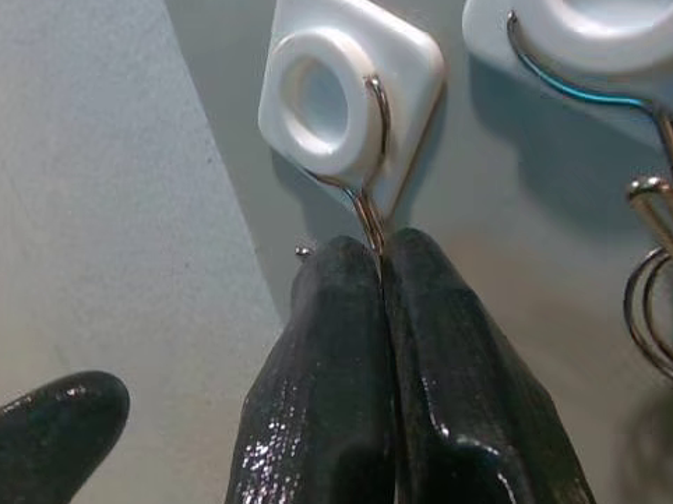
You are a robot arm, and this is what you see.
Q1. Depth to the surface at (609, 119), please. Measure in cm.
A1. 7.7 centimeters

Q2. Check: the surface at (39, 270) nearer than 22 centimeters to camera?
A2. No

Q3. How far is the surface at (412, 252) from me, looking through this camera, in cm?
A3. 8.9 centimeters

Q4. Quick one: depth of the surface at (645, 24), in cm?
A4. 6.7 centimeters

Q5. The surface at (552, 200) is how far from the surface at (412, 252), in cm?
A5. 2.3 centimeters

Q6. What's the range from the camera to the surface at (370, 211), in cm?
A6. 11.5 centimeters

